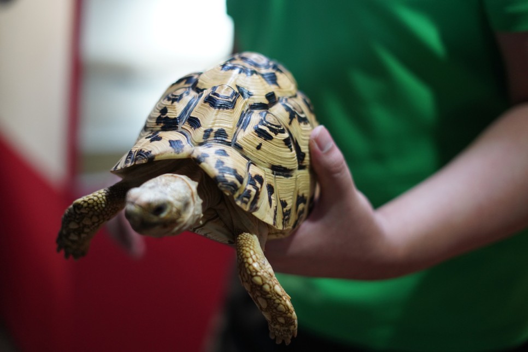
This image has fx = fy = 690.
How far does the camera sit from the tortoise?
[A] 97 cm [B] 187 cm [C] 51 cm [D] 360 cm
C
